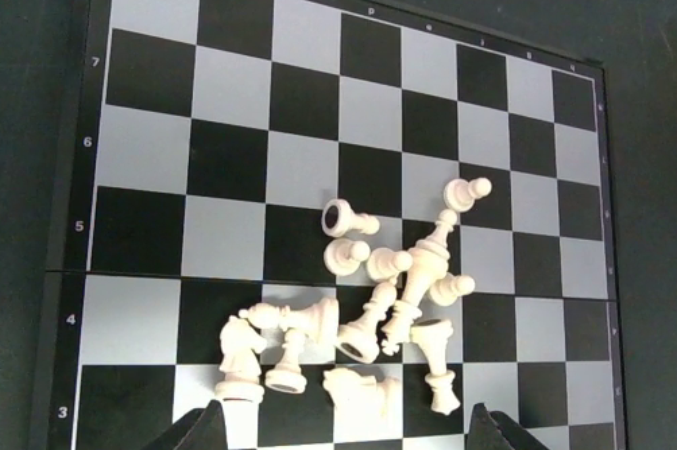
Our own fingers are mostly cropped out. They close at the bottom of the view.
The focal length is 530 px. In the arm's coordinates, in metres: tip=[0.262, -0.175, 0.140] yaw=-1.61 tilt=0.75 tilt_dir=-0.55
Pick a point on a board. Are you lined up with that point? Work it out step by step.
Board: at (236, 90)
Going straight down, the gripper lands at: (232, 396)
Gap right in the picture ~ -0.002 m
Gap up in the picture ~ 0.122 m
Picture right, in the arm's axes = (cos(yaw), sin(yaw)) = (cos(-1.61), sin(-1.61)) = (-0.039, -0.999)
Picture up, in the arm's axes = (-sin(yaw), cos(yaw)) = (0.999, -0.039)
Move = gap right * picture right + gap up * picture up = -0.002 * (-0.039, -0.999) + 0.122 * (0.999, -0.039) = (0.122, -0.003) m
Goal = tip + move = (0.262, -0.175) + (0.122, -0.003) = (0.384, -0.178) m
Length of the move = sqrt(0.122**2 + (-0.003)**2) = 0.122 m
Lined up (within 0.02 m)? 0.122 >= 0.02, so no
